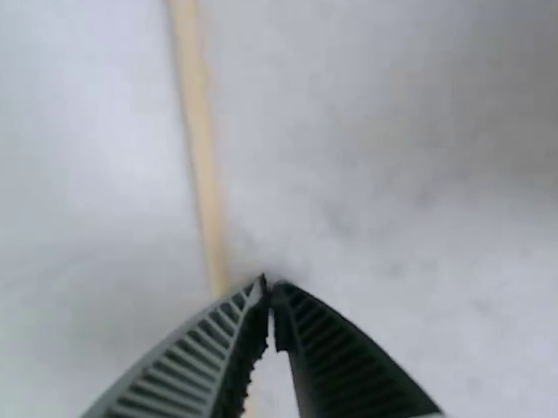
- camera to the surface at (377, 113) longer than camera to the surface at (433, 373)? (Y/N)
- N
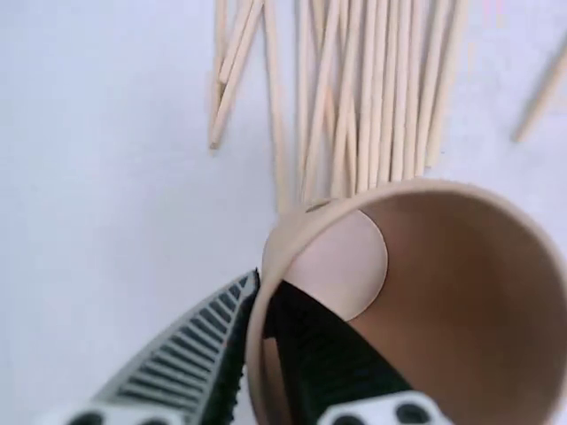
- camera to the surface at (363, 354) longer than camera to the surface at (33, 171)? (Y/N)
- N
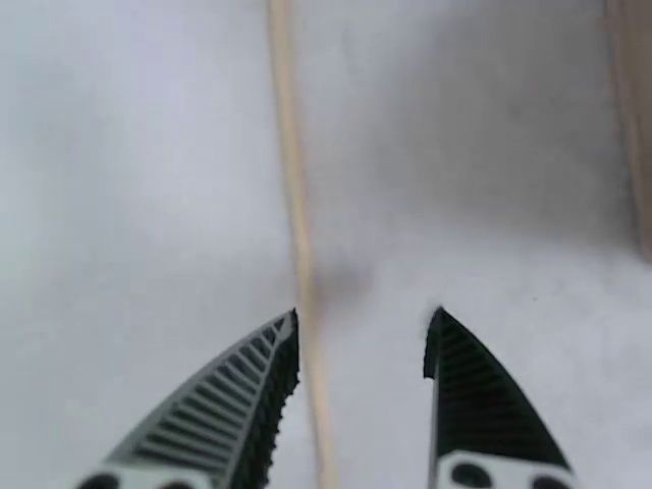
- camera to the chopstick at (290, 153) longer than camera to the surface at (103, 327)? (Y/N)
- N
